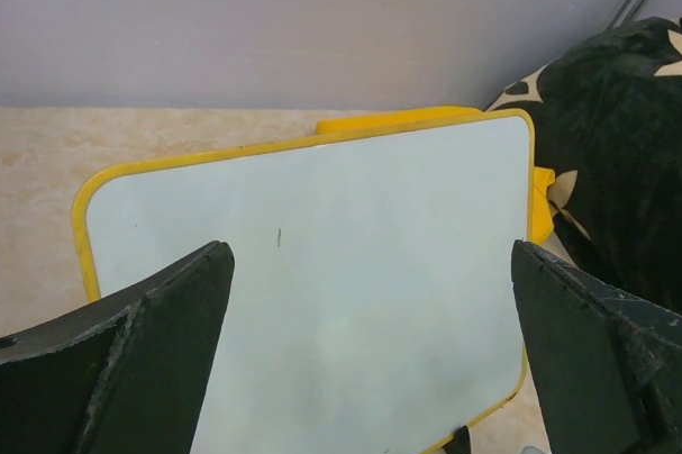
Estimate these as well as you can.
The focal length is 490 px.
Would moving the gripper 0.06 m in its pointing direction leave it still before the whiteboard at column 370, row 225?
yes
